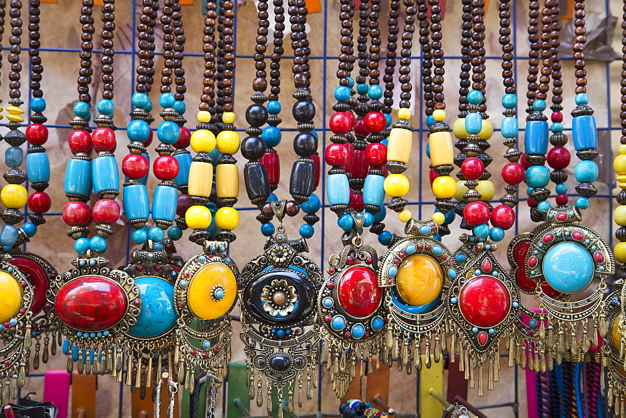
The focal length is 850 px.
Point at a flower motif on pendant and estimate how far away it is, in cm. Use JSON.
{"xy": [278, 298], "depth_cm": 49.6}
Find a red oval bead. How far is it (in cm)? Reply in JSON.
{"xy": [91, 303], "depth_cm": 47.5}
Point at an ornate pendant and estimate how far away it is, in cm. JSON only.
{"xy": [351, 311], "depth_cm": 49.7}
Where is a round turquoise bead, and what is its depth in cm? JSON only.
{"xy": [154, 308], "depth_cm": 48.9}
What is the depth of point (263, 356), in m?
0.502
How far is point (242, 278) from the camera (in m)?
0.506
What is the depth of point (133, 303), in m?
0.484
